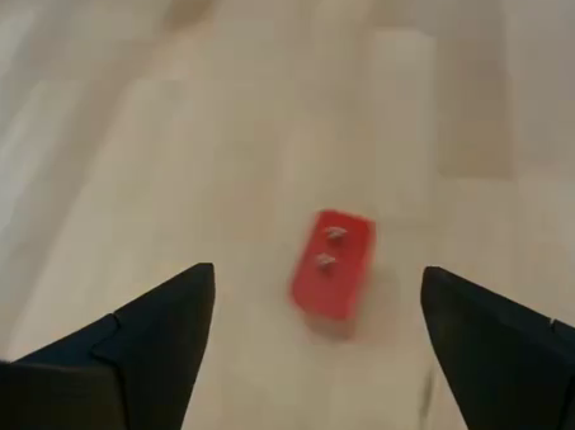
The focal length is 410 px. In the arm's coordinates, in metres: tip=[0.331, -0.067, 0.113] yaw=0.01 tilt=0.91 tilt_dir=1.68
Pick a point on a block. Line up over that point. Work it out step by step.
Block: pixel (331, 264)
Where the gripper would land: (329, 370)
Offset right in the image ≈ 0.005 m
Offset up in the image ≈ 0.033 m
Image right, in the arm's axes = (cos(yaw), sin(yaw)) = (cos(0.01), sin(0.01)) = (1.000, 0.010)
Image up, in the arm's axes = (-sin(yaw), cos(yaw)) = (-0.010, 1.000)
Move = offset right × image right + offset up × image up = 0.005 × (1.000, 0.010) + 0.033 × (-0.010, 1.000) = (0.005, 0.033) m
Goal = tip + move = (0.331, -0.067) + (0.005, 0.033) = (0.336, -0.034) m
Length of the move = √(0.005² + 0.033²) = 0.033 m
Lined up to begin with (within 0.02 m)? 0.033 ≥ 0.02, so no
